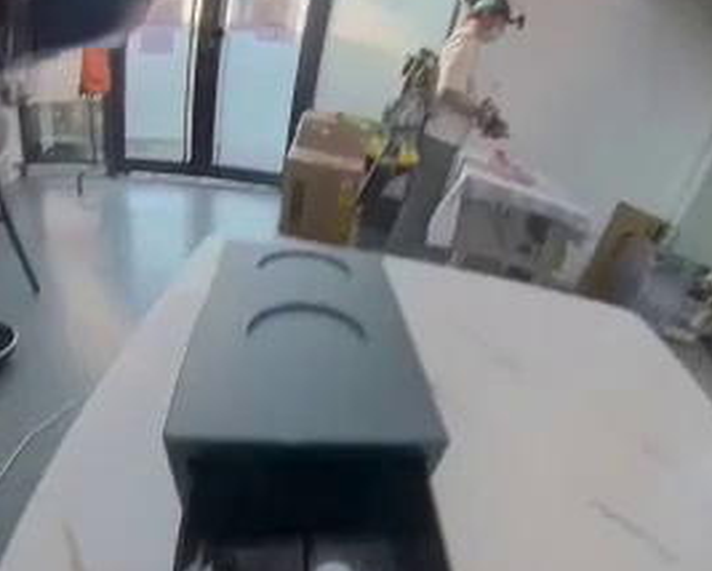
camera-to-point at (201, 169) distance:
3.49 meters
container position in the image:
(302, 364)
